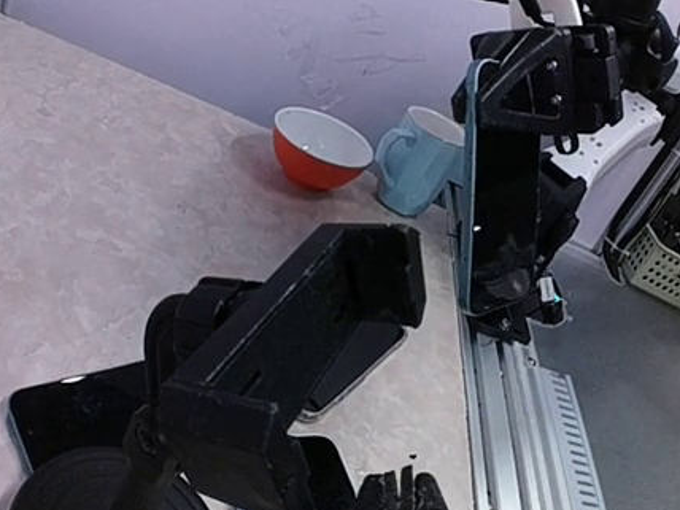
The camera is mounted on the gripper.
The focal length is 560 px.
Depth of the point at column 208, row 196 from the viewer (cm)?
Approx. 52.4 centimeters.
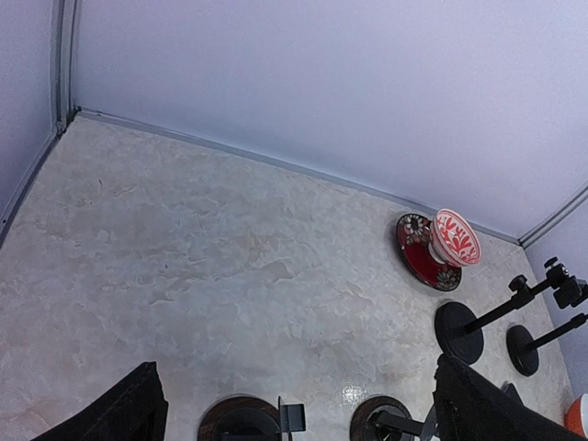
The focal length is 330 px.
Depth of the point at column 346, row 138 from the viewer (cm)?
Approx. 53.2 centimeters.
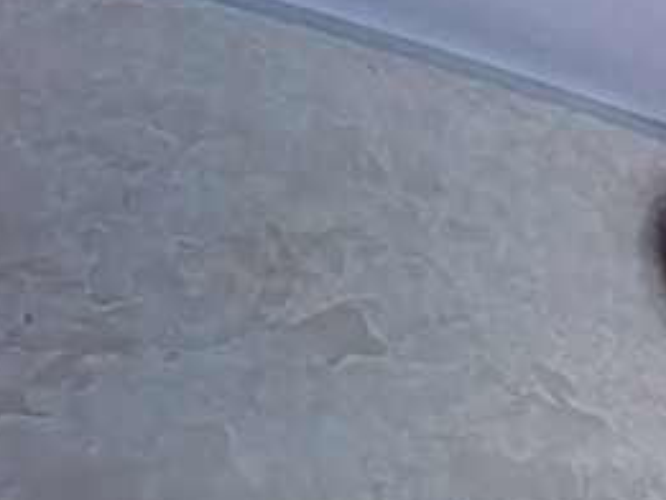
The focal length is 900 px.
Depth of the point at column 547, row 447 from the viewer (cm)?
Approx. 40.4 centimeters.
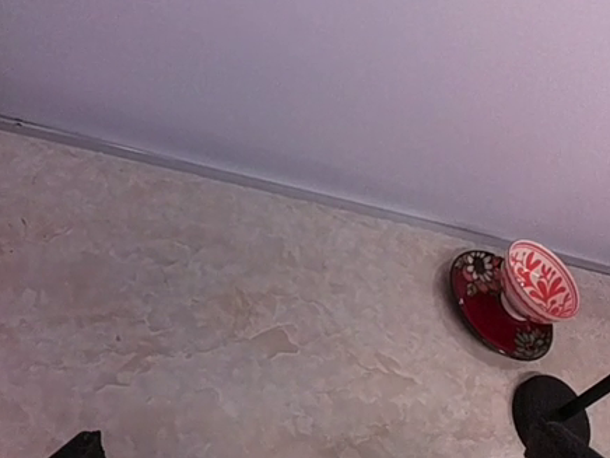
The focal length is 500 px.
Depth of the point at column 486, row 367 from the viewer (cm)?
Approx. 49.8 centimeters.
